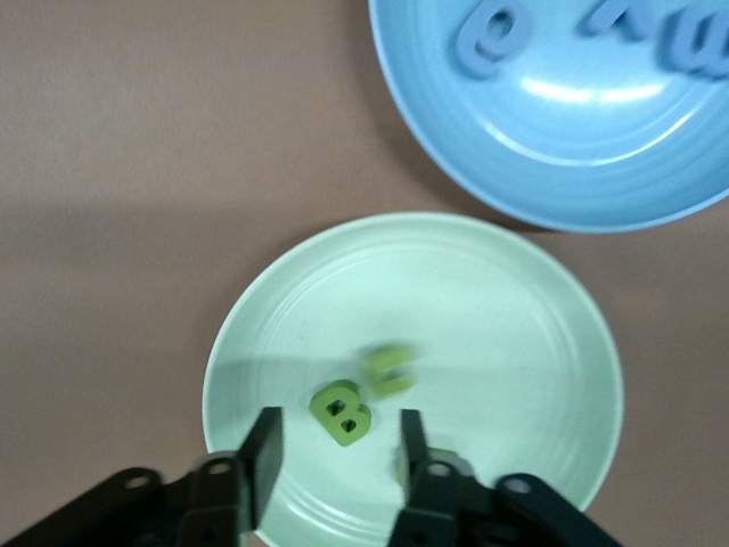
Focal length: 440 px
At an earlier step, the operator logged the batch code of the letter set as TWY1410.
Guess how far the green plate located at (513, 296) is from the lens. Reply in plain English.
Answer:
Somewhere near 0.212 metres.
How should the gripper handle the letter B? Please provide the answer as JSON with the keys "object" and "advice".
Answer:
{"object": "letter B", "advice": "Grasp it gently by its outer edges and lift it straight up."}
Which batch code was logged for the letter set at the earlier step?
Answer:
The batch code logged for the letter set was TWY1410.
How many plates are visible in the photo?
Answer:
There are two plates visible in the photo.
Measure how far the point at (434, 309) and the green plate located at (513, 296) are from each other. Reply in plain English.
Answer:
0.038 metres
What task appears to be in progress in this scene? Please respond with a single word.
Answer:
Sorting
